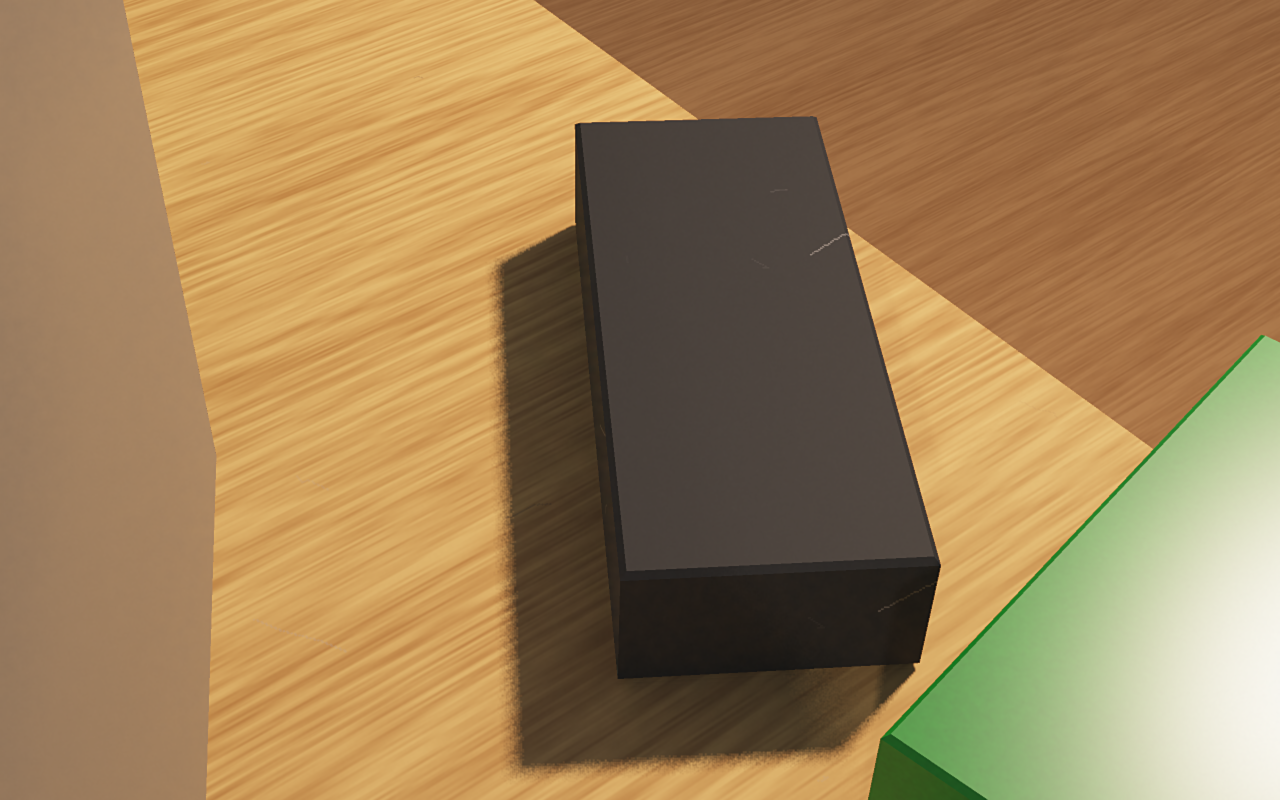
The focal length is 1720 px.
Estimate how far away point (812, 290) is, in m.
0.239
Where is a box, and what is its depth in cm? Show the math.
Position in the image: (742, 407)
Edge pixels: (592, 407), (889, 379)
Size in the image = √((889 − 592)² + (407 − 379)²) = 298 px
Actual size ≈ 3.9 cm
Distance from the camera = focal length × actual size ÷ size in the image = 1720 × 3.9 ÷ 298 = 22.5 cm
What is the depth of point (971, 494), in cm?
24.0
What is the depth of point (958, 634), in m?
0.222
